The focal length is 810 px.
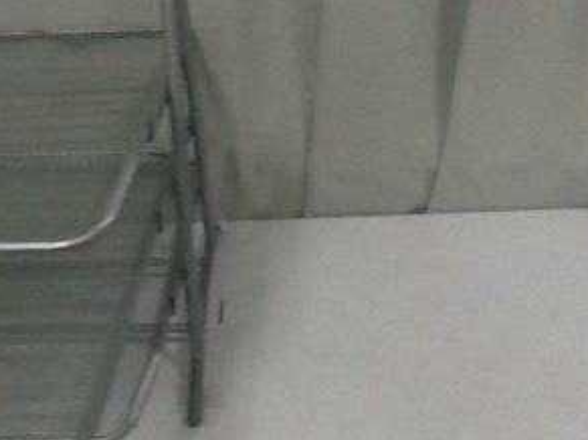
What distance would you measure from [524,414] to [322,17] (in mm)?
358

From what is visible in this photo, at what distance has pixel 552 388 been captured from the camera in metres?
0.549

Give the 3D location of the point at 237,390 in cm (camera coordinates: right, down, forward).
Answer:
(-3.8, 11.6, 53.8)

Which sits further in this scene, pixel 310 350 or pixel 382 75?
pixel 382 75

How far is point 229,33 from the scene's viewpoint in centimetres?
65.6

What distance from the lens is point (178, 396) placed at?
530mm

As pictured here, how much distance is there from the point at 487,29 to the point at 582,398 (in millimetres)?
317

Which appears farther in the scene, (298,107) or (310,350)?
(298,107)

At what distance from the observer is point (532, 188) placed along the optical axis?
0.770 meters

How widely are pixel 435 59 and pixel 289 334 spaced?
27.7 centimetres

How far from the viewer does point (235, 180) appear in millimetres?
751

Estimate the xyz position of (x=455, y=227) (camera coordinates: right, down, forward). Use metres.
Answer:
(0.151, 0.008, 0.765)

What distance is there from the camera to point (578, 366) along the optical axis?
22.59 inches

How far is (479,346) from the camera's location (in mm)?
593

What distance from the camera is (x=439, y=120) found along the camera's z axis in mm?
739

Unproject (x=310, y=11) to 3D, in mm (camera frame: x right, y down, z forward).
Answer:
(13, -172, 687)

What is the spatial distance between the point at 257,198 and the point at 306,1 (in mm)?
185

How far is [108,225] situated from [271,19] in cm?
35.5

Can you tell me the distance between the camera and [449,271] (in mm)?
690

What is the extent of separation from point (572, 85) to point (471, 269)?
18.4 cm
